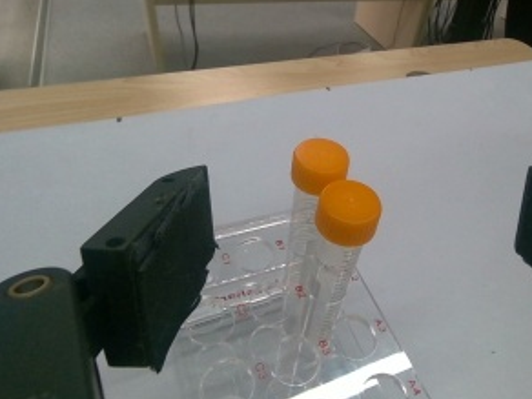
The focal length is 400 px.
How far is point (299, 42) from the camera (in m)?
2.055
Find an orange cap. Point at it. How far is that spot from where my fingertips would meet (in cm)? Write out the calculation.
Where the fingertips would meet: pixel (359, 189), depth ≈ 11.2 cm
Orange cap: pixel (348, 203), depth ≈ 12.8 cm
Forward = object depth − fingertip depth = 12.8 − 11.2 = 1.6 cm
Right of the fingertips ≈ -0.2 cm
Down from the fingertips ≈ 0.5 cm
Total distance = √(forward² + right² + down²) = √(1.6² + (-0.2)² + 0.5²) = 1.7 cm
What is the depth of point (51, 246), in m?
0.238
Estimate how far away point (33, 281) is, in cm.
6.2
